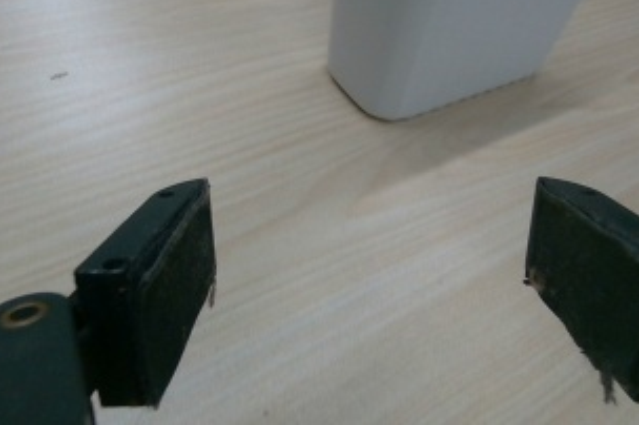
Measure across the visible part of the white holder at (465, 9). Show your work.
Real span ≈ 13.7 cm
Edge pixels: (333, 19), (568, 19)
Apparent span = 568 − 333 = 235 px
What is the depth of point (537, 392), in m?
0.169
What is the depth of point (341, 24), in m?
0.245
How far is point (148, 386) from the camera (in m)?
0.067
